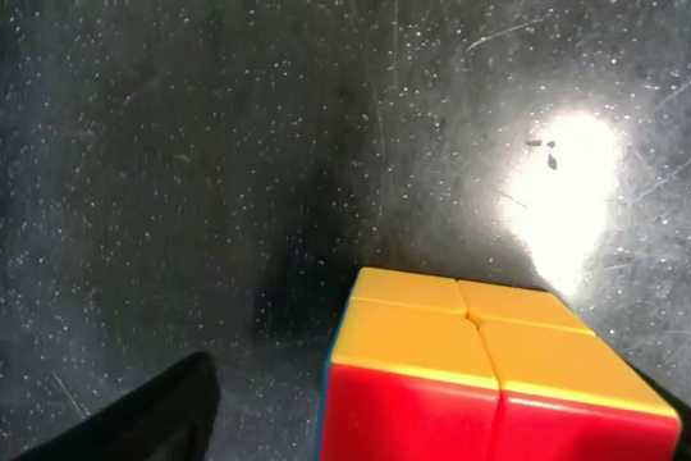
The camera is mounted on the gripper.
Q: lateral offset of the puzzle cube located at (472, 339) from the end effector's fingertips.
Looks like 0.8in to the right.
